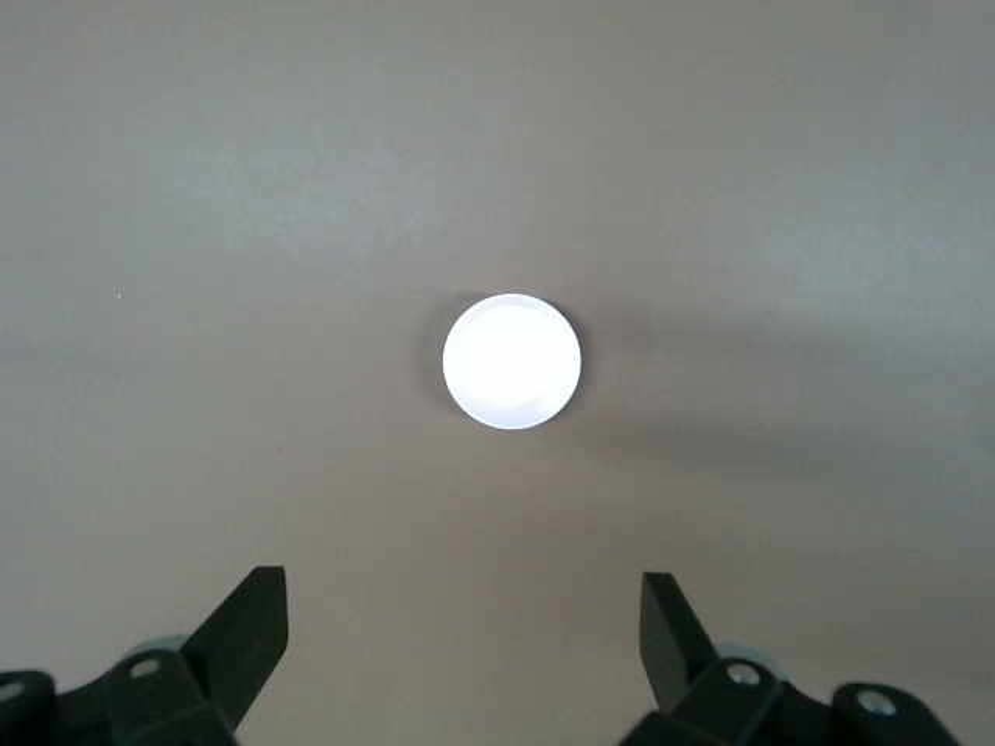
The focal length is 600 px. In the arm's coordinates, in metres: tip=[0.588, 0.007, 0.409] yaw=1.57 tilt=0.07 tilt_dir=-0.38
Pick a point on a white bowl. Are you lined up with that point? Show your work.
White bowl: pixel (512, 362)
Spot straight below the gripper: (502, 380)
Gap right in the image ~ 0.009 m
Gap up in the image ~ 0.016 m
Image right, in the arm's axes = (cos(yaw), sin(yaw)) = (cos(1.57), sin(1.57)) = (0.001, 1.000)
Image up, in the arm's axes = (-sin(yaw), cos(yaw)) = (-1.000, 0.001)
Move = gap right * image right + gap up * image up = 0.009 * (0.001, 1.000) + 0.016 * (-1.000, 0.001) = (-0.016, 0.009) m
New position = tip + move = (0.588, 0.007) + (-0.016, 0.009) = (0.572, 0.016) m
Distance to move = sqrt((-0.016)**2 + 0.009**2) = 0.018 m
Lined up (within 0.02 m)? 0.018 < 0.02, so yes
